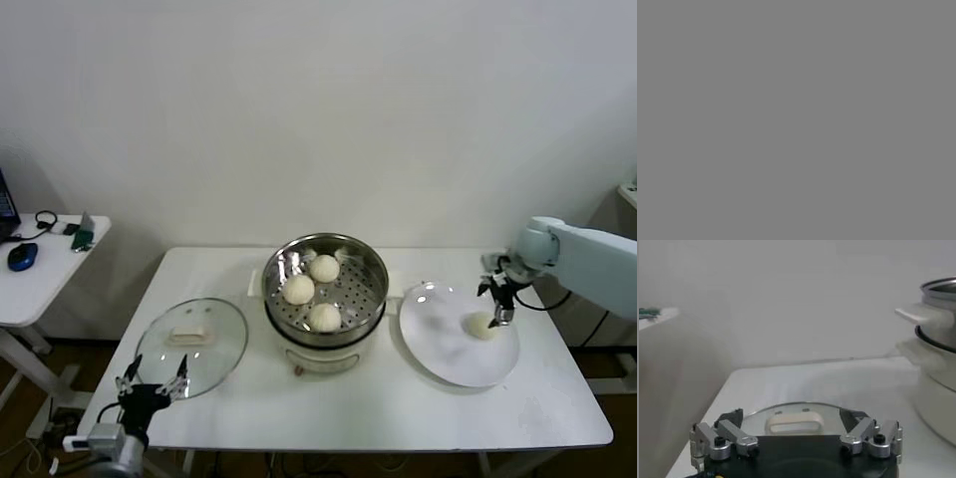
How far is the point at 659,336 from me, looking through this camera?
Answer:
69.9 cm
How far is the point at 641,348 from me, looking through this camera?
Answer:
71.1 cm
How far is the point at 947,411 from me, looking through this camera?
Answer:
35.1 cm
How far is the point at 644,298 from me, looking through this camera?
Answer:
66.3 cm
